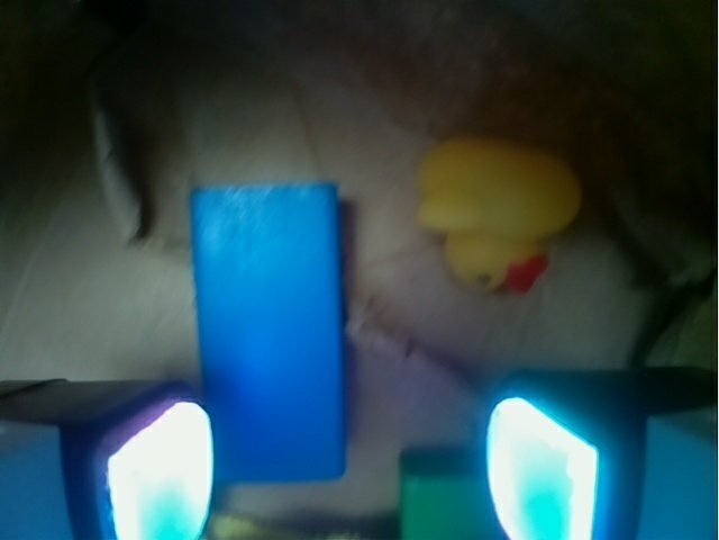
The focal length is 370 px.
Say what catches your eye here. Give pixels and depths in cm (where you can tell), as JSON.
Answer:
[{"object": "small green block", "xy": [444, 495]}, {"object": "yellow rubber duck", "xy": [494, 207]}, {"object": "blue block", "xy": [271, 326], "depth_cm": 10.4}]

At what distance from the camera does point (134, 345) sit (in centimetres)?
11.5

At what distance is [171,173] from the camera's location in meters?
0.12

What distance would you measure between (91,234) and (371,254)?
0.09 m

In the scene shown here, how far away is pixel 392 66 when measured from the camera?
0.12m

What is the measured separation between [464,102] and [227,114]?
0.253 feet

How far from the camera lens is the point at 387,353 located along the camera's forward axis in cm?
11.4

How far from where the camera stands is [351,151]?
11.7cm

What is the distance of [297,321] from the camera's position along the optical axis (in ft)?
0.34

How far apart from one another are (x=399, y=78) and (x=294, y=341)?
0.09 metres

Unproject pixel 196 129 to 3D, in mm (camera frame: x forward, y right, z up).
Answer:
(118, -47, 47)

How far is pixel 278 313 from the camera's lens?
0.10m

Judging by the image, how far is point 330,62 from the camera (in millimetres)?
118

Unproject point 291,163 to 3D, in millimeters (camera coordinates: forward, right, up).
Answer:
(117, -16, 35)

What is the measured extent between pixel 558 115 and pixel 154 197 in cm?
13.6
